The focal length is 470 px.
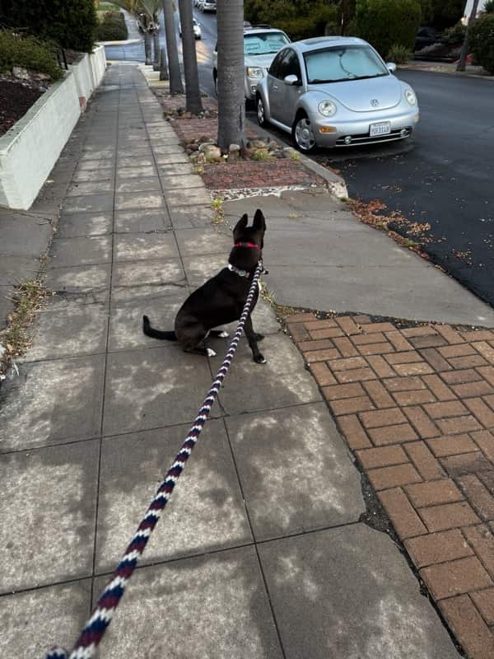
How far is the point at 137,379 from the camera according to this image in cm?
353

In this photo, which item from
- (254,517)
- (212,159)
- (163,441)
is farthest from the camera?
(212,159)

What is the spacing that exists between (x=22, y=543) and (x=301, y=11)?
1519 inches

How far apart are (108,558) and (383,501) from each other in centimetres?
145

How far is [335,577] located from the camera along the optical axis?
221cm

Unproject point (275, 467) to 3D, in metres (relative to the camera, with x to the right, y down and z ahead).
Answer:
(0.17, 0.81, 2.79)

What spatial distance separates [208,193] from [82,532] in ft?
19.5

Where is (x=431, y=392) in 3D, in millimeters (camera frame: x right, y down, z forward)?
(1305, 447, 3348)

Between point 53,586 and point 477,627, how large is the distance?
1886 mm

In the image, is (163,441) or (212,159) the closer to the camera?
(163,441)

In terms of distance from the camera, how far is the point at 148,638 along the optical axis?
1.99 metres

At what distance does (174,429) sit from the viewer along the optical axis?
3.07m

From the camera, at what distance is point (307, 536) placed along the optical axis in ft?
7.85

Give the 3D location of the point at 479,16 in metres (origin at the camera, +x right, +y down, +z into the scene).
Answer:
(11.51, -15.51, 23.38)

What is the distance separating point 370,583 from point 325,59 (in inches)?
406

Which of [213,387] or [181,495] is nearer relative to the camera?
[213,387]

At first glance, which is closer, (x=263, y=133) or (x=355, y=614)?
(x=355, y=614)

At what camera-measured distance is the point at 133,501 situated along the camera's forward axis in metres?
2.59

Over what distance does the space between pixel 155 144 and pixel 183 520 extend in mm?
9744

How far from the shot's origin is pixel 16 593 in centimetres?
217

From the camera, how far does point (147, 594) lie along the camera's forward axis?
2.14 m

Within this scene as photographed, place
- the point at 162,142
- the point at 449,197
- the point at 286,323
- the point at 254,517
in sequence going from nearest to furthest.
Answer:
the point at 254,517 → the point at 286,323 → the point at 449,197 → the point at 162,142

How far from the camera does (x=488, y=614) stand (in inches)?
80.5
